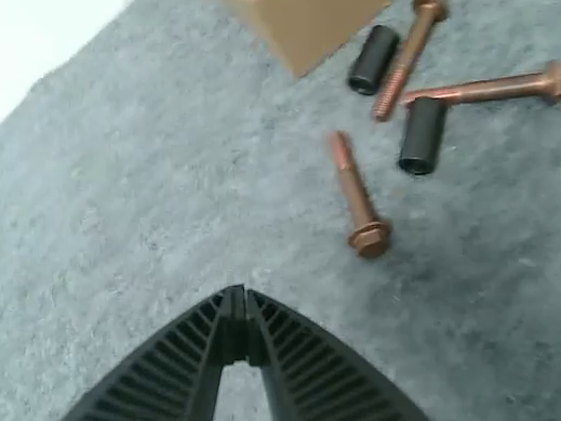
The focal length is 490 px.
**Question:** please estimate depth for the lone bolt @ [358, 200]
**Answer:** 23.7 cm

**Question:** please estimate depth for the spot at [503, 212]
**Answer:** 21.6 cm

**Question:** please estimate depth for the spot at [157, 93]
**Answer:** 35.9 cm

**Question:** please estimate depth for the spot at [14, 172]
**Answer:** 40.2 cm

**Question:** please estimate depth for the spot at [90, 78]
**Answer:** 40.8 cm

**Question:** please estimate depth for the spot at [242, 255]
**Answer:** 26.8 cm

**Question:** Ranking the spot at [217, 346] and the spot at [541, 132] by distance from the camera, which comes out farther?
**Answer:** The spot at [541, 132]

